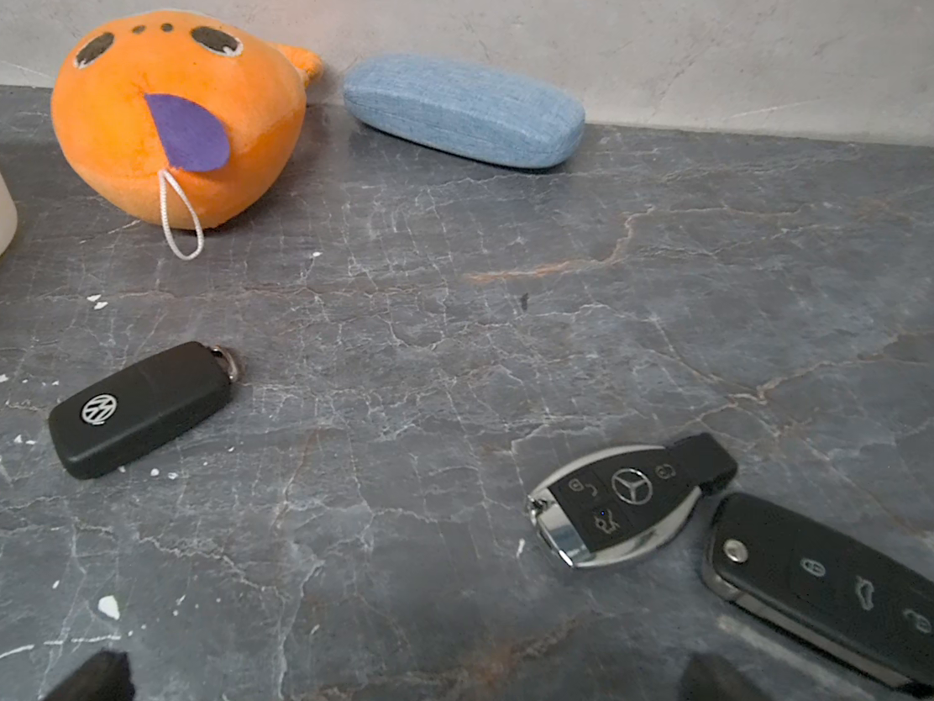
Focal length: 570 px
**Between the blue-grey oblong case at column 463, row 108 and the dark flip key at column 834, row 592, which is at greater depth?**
the blue-grey oblong case

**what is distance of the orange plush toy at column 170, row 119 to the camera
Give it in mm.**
236 millimeters

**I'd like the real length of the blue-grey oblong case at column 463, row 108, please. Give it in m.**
0.153 meters

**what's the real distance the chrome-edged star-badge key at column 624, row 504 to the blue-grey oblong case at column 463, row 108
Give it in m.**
0.230 meters

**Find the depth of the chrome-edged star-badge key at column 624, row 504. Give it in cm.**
18.1 centimeters

